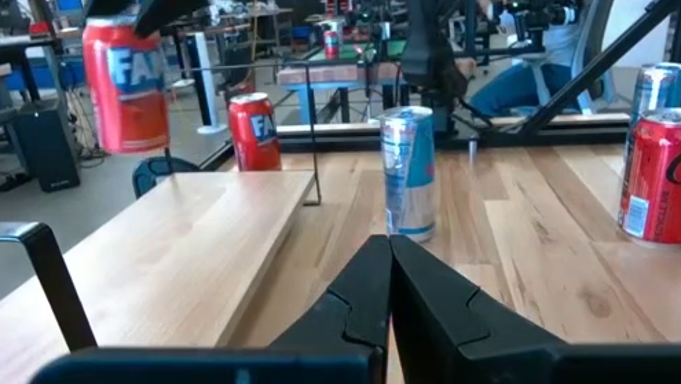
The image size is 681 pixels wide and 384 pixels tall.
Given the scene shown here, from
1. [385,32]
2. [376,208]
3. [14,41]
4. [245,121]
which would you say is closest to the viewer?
[376,208]

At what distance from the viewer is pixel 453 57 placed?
2.271 ft

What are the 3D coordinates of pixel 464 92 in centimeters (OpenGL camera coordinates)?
(20.1, 16.0, -71.3)

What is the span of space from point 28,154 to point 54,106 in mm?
367

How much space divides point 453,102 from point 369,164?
0.17 meters

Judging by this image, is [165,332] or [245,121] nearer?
[165,332]

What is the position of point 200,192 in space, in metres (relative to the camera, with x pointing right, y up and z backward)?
(-0.164, 0.000, -0.528)

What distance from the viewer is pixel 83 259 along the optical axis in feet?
1.33

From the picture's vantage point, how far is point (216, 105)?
4.90 metres

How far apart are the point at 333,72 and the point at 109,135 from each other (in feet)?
5.01

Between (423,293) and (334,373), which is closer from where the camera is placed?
(334,373)

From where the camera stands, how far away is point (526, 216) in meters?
0.50

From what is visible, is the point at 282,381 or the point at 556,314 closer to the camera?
the point at 282,381

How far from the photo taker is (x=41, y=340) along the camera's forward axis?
30.5cm

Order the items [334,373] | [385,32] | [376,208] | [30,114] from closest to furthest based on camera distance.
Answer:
[334,373], [376,208], [385,32], [30,114]

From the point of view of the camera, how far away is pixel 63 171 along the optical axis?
3156 mm

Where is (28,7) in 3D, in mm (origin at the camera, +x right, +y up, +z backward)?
(-2603, 1538, -3692)

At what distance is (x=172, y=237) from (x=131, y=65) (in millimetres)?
162

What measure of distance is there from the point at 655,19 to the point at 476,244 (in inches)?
18.68

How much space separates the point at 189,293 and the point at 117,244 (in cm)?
12.8

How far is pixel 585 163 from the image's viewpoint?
63.0cm

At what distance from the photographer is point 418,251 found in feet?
0.30

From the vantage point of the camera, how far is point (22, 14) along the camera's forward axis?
365.9cm
